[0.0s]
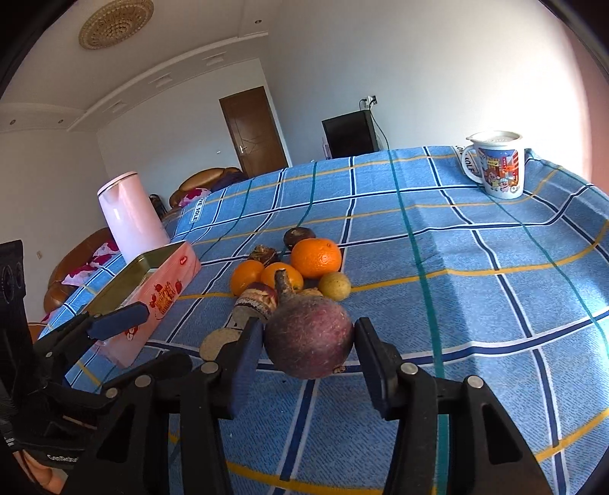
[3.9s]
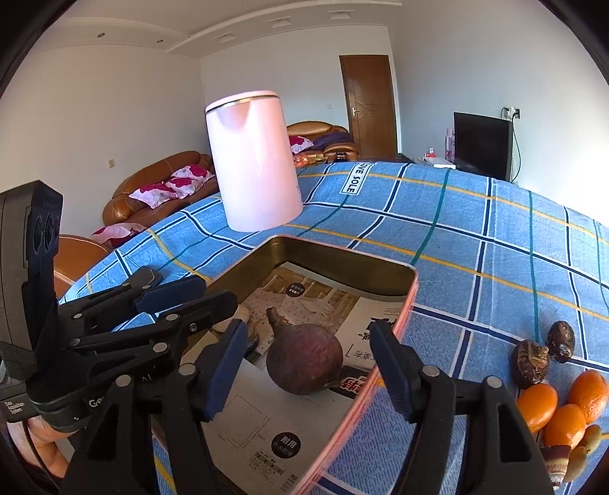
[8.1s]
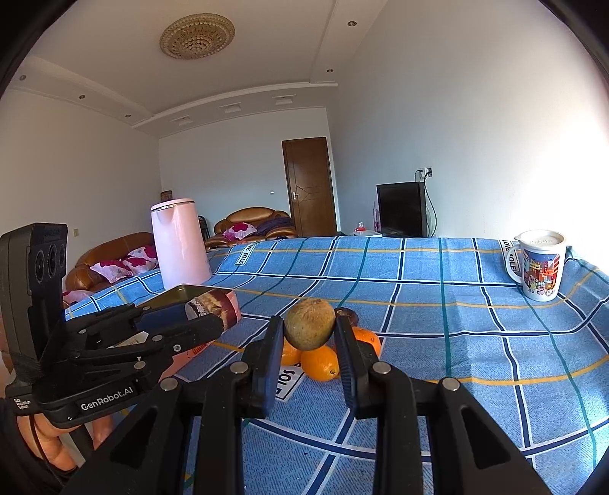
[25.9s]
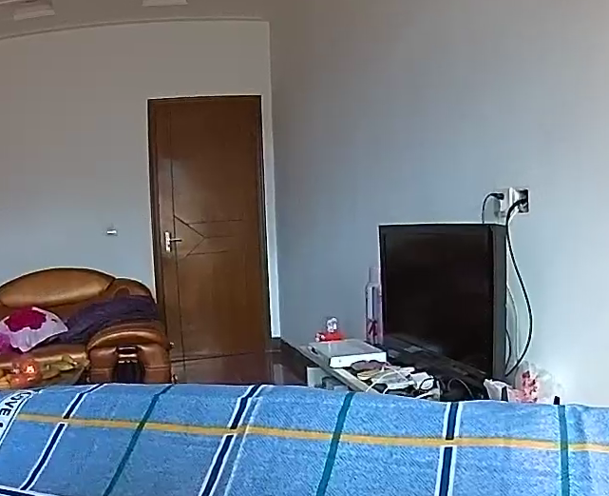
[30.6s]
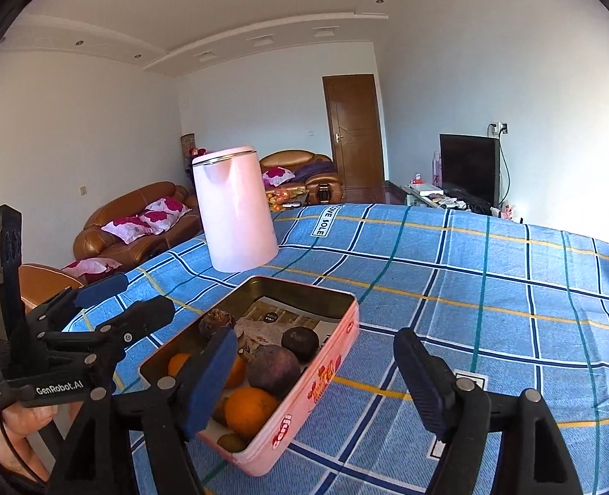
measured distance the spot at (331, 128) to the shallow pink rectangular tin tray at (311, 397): 4465 mm
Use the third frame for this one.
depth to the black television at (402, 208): 1764 mm
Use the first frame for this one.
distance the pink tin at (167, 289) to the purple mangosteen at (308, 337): 237 mm
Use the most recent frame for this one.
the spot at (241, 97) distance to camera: 3782 mm
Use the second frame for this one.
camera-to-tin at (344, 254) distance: 204 mm
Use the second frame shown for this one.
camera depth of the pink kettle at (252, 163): 311 mm
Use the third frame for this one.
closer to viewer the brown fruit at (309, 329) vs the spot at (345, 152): The brown fruit at (309, 329)
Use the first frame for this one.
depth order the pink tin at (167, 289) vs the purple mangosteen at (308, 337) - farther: The pink tin
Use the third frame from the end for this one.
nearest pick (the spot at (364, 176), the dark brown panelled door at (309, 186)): The spot at (364, 176)
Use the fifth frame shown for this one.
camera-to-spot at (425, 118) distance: 2370 mm
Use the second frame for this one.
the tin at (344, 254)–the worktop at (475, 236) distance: 204 mm
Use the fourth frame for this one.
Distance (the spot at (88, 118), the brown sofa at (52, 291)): 1377 mm
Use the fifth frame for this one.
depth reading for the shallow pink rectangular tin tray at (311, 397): 187 mm
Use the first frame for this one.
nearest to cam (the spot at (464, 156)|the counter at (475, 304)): The counter at (475, 304)
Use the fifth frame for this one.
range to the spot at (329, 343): 208 mm
